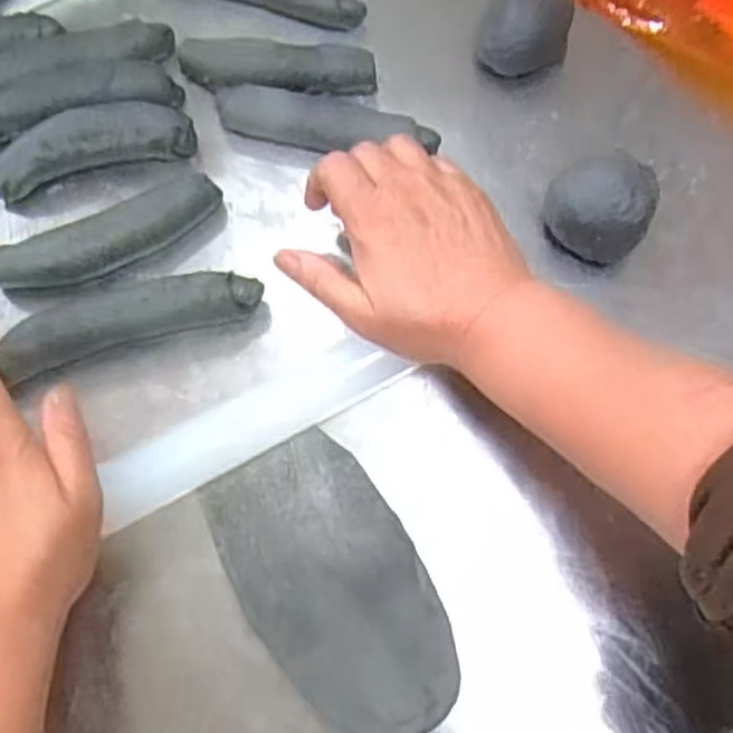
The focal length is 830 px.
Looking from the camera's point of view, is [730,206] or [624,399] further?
[730,206]

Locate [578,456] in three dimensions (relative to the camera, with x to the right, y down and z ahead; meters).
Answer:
(0.086, 0.037, 0.336)

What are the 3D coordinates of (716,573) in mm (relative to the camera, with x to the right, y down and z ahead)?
(119, 71, 281)

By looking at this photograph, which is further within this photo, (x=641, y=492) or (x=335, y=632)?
(x=335, y=632)

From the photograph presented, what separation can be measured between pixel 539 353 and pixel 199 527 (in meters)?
0.186

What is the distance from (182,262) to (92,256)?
0.159 feet

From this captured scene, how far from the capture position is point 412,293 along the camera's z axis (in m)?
0.388

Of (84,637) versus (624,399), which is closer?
(624,399)

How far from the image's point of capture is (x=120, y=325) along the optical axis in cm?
42.9

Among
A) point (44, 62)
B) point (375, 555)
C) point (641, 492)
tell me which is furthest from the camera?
point (44, 62)

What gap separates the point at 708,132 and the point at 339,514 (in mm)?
322

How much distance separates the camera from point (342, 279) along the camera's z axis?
0.399 m

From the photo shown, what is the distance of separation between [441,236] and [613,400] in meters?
0.119

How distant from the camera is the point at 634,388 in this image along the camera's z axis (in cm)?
32.3

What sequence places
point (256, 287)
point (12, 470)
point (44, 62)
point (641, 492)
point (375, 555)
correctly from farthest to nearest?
point (44, 62), point (256, 287), point (375, 555), point (12, 470), point (641, 492)

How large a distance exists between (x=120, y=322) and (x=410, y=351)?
153 mm

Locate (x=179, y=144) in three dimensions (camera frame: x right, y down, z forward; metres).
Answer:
(-0.110, -0.130, 0.484)

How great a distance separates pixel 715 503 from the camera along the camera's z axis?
278 mm

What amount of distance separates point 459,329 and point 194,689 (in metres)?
0.204

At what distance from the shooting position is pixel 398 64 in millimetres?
650

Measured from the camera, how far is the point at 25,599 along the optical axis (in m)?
0.337

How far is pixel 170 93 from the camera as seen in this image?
1.641ft

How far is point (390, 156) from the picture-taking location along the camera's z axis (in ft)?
1.380
